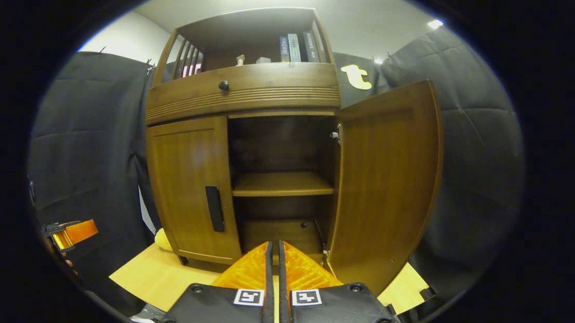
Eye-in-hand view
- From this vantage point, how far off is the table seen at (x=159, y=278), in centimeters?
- Somewhere near 32.2 cm.
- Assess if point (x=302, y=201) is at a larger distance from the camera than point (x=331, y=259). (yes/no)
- Yes.
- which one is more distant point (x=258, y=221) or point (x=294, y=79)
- The more distant is point (x=258, y=221).
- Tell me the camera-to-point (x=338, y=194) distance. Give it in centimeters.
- Estimated at 40.4 cm.
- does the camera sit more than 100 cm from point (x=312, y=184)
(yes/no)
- No.
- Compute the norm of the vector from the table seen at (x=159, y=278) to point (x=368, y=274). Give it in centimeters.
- Best guess: 69.2 cm.
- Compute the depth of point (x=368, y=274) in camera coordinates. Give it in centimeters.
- 21.4 cm or so.
